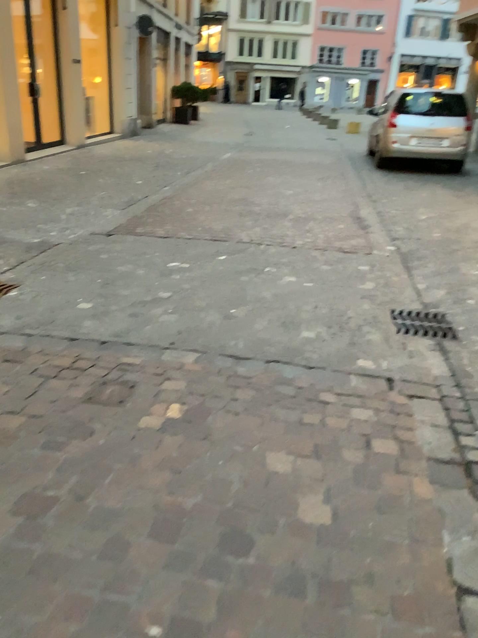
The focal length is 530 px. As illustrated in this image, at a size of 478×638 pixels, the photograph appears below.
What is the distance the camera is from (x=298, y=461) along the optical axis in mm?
2025

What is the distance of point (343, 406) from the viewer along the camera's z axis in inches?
95.3

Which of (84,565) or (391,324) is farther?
(391,324)

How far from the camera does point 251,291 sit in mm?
3760

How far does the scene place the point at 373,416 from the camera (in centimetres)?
236

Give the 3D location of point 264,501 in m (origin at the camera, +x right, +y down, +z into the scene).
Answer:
(0.09, 0.65, 1.81)

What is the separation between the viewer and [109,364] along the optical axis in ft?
8.75

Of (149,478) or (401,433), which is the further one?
(401,433)

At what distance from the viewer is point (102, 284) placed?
383 centimetres

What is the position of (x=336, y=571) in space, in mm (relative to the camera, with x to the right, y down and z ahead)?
(292, 769, 1563)

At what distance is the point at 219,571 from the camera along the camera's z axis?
154 centimetres

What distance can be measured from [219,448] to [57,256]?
9.84 ft

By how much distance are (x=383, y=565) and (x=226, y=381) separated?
116 cm

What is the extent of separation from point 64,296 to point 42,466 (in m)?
1.85

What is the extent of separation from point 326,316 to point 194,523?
1.96m

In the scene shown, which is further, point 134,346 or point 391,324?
point 391,324

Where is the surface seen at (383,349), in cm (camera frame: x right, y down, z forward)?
(84, 21, 302)

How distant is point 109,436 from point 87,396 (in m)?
0.34

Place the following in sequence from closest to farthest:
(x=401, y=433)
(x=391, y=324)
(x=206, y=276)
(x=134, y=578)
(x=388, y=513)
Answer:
(x=134, y=578)
(x=388, y=513)
(x=401, y=433)
(x=391, y=324)
(x=206, y=276)

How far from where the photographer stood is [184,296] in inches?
143

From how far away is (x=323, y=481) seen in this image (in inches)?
75.9

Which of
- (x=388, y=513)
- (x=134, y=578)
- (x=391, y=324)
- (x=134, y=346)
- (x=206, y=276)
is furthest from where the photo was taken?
(x=206, y=276)

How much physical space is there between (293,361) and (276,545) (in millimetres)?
1259
